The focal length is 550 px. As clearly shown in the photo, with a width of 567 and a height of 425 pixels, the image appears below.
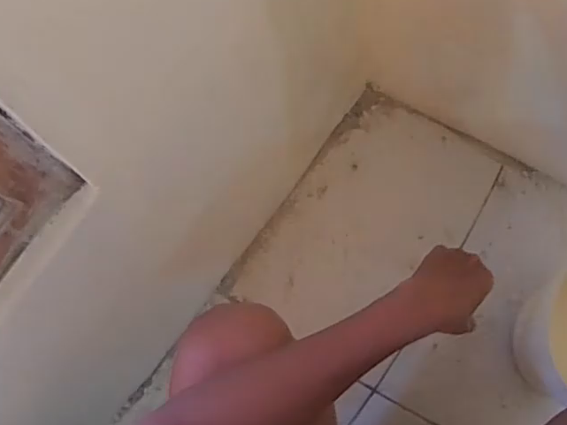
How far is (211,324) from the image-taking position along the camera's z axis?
441 mm

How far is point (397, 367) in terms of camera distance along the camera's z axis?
0.73m

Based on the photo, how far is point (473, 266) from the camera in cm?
46.8

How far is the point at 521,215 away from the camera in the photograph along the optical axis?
771 millimetres
